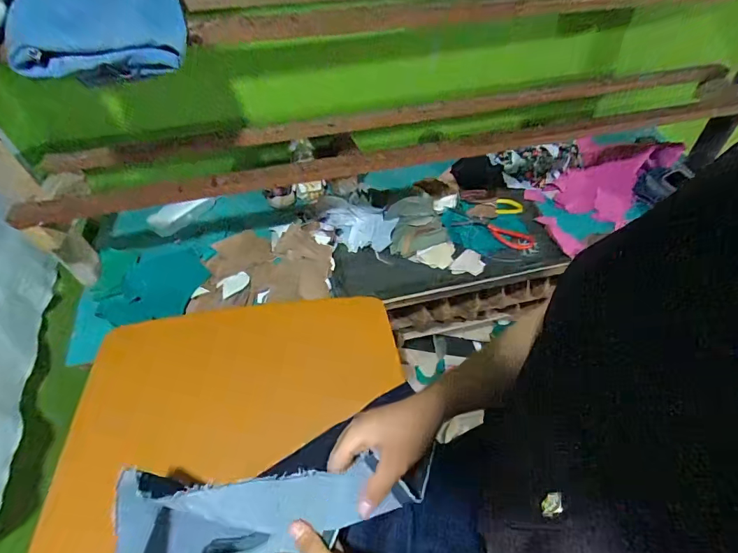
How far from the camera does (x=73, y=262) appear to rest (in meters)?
0.858

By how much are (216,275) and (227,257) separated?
0.046 m

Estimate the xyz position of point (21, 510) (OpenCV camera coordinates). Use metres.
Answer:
(-0.555, 0.375, 0.704)

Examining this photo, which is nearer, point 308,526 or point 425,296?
point 308,526

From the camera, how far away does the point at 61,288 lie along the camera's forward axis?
0.915 metres

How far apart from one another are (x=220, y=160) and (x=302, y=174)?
42.7 cm

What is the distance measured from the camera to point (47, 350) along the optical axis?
0.841 metres

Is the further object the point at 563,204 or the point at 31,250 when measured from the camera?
the point at 563,204

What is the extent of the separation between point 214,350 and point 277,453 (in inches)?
7.06

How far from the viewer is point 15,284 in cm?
79.0

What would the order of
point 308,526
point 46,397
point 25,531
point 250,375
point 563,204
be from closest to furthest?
point 308,526 → point 250,375 → point 25,531 → point 46,397 → point 563,204

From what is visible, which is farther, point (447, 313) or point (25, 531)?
point (447, 313)

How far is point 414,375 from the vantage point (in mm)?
1461

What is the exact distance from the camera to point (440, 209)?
975mm

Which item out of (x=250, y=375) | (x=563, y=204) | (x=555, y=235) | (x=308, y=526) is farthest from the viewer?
(x=563, y=204)

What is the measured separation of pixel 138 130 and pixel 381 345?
0.756m

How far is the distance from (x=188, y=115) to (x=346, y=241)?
0.443m

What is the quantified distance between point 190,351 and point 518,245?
0.697m

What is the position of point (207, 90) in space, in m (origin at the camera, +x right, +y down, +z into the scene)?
(-0.336, -0.390, 0.895)

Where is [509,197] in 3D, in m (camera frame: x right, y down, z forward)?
(0.353, -0.199, 1.025)

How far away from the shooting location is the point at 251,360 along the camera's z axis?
635mm

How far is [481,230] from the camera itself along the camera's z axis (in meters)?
0.950

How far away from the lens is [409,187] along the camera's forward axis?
108.8cm
